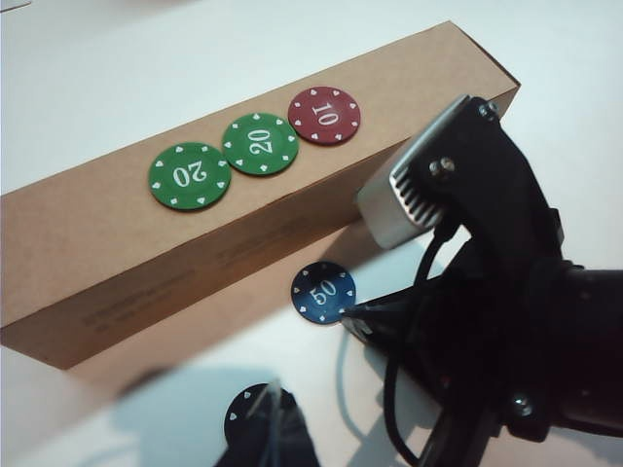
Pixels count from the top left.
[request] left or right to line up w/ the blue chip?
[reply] right
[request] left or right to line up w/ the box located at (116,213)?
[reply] left
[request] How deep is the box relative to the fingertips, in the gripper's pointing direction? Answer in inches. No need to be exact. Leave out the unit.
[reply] 5
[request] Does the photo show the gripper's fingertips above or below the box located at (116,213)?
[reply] below
